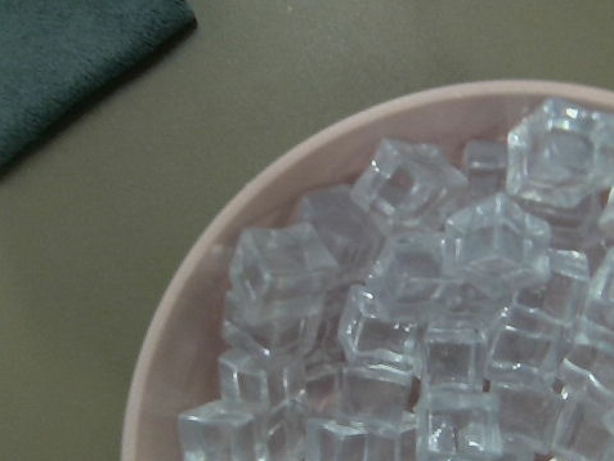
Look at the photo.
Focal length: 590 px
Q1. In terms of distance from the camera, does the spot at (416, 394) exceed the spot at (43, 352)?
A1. No

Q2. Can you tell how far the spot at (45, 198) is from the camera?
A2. The depth is 0.264 m.

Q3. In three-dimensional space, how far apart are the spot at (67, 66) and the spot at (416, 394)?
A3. It's about 0.194 m.

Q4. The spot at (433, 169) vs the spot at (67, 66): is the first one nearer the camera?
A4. Yes

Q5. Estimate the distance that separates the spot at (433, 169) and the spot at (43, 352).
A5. My estimate is 0.186 m.

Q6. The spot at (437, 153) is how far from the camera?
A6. The depth is 0.175 m.

